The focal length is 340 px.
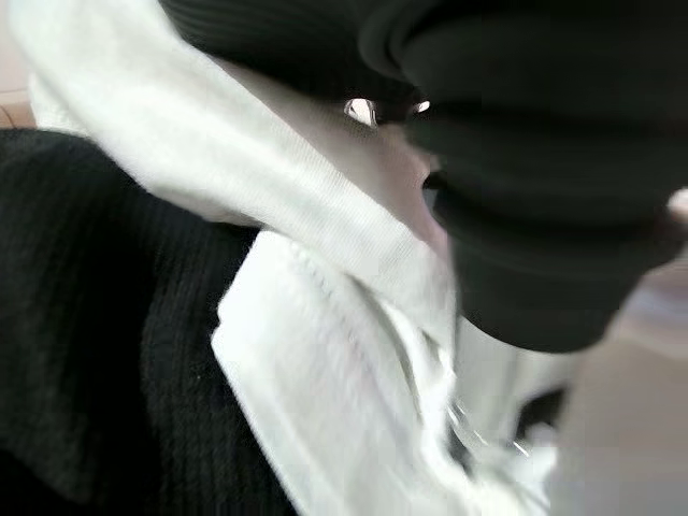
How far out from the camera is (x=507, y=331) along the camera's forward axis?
0.07 m

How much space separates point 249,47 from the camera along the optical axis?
72 millimetres

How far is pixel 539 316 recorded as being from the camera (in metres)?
0.06

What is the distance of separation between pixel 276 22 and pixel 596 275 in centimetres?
7.5

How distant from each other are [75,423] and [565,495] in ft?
0.37

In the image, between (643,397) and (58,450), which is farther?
(643,397)

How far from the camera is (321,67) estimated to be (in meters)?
0.07

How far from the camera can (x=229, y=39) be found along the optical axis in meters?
0.07

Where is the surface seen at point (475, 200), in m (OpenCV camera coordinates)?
(0.021, -0.013, 0.057)

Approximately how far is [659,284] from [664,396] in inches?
1.32

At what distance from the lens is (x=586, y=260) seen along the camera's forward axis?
0.175ft

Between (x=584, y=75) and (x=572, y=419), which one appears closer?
(x=584, y=75)

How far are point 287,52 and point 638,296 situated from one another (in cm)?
12.0

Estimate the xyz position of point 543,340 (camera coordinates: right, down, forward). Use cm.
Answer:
(3.7, 1.2, 6.6)

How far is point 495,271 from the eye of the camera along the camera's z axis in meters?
0.06

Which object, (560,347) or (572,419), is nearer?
(560,347)

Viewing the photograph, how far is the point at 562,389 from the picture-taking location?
73mm

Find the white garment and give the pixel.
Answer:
(323, 354)
